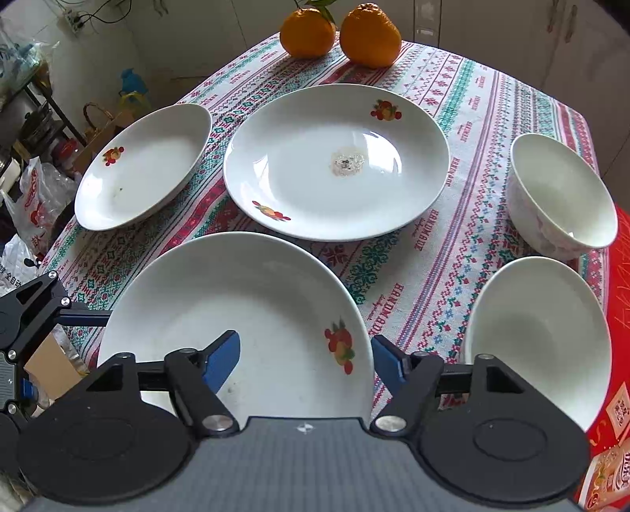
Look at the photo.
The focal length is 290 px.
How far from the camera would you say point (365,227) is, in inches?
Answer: 7.7 in.
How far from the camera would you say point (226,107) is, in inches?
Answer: 12.4 in.
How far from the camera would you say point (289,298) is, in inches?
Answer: 7.2 in.
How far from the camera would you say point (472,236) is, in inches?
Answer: 7.7 in.
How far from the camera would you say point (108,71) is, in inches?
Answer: 43.7 in.
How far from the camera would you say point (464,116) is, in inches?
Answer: 10.0 in.
